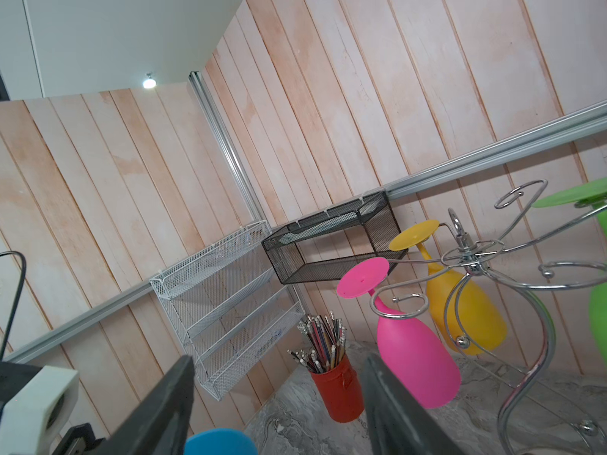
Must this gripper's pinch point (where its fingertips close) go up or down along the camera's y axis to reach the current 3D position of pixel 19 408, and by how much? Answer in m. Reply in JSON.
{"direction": "down", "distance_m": 0.040}

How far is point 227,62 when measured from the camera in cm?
74.2

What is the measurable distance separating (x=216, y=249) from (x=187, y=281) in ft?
0.338

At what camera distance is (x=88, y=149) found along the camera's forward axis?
60.0cm

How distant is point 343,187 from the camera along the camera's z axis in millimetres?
661

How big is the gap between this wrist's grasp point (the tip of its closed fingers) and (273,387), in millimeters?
835

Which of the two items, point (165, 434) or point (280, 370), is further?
point (280, 370)

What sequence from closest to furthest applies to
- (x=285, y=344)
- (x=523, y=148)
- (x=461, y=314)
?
(x=461, y=314)
(x=523, y=148)
(x=285, y=344)

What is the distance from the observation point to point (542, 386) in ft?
1.566

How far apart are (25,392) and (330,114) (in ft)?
2.066

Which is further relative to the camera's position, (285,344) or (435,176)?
(285,344)

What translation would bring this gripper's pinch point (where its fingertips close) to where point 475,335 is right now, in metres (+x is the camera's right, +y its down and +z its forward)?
(0.239, 0.087, 0.276)

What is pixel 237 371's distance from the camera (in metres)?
0.626

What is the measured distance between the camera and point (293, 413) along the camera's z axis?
0.632 metres

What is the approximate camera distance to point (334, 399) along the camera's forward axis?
55.1 cm

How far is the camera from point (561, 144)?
1.222 ft

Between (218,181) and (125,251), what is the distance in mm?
335

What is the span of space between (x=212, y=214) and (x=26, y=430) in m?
0.693

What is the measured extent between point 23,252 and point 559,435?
3.262ft

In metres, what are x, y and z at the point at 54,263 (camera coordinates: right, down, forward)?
(-0.562, 0.076, 0.517)

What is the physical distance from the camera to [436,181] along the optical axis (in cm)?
48.1

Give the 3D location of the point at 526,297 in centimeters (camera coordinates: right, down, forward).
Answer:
(21.6, 6.4, 27.6)

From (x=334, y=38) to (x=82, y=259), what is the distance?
2.426 feet

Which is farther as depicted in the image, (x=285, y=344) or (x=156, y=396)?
(x=285, y=344)

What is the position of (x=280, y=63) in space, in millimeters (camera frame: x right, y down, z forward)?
(-62, -393, 641)

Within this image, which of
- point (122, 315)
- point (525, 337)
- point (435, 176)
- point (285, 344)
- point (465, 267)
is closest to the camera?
point (465, 267)

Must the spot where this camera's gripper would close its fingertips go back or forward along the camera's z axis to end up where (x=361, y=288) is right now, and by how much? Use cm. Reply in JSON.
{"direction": "forward", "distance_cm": 23.2}
